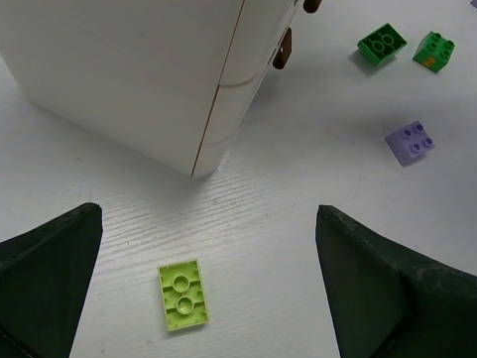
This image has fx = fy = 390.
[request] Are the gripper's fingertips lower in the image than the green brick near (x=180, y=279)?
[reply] No.
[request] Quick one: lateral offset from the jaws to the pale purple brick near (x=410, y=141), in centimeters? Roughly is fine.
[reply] Close to 19 centimeters right.
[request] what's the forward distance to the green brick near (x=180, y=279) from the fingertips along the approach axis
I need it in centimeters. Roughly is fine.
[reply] Still 4 centimeters.
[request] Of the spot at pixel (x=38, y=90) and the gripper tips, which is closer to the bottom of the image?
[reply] The gripper tips are closer to the bottom edge than the spot at pixel (x=38, y=90).
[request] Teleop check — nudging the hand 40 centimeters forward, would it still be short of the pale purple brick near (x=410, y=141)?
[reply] No.
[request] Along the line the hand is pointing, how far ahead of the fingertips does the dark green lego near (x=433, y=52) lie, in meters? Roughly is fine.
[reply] The dark green lego near (x=433, y=52) is 0.29 meters ahead.
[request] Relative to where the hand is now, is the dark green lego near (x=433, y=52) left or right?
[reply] Right, that's it.
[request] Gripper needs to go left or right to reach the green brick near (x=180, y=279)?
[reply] left
